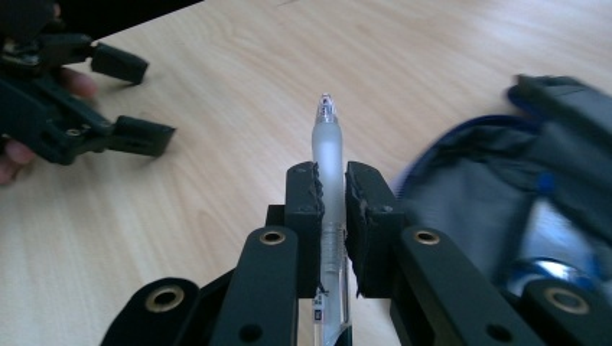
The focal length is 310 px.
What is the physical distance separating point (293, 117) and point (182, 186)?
0.319 feet

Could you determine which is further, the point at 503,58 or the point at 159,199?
the point at 503,58

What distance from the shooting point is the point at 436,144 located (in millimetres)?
166

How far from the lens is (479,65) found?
0.27 meters

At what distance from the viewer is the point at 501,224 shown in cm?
17.6

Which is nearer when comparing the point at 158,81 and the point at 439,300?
the point at 439,300

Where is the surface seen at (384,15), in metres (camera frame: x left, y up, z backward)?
(-0.084, 0.166, -0.329)

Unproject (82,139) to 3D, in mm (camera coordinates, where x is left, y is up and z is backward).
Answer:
(122, 19, -171)

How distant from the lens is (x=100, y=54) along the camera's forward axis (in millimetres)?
251

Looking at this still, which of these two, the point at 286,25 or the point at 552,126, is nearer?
the point at 552,126

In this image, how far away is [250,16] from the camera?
0.34m

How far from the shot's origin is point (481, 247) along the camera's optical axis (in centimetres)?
16.7

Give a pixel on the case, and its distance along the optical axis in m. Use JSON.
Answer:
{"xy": [497, 209], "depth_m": 0.181}

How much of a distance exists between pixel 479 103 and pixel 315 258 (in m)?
0.23

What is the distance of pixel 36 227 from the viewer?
0.661ft

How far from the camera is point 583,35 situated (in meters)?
0.29

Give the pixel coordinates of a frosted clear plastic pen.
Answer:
(329, 152)

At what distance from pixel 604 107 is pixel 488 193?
0.10 meters

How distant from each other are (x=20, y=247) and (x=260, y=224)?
0.15 metres
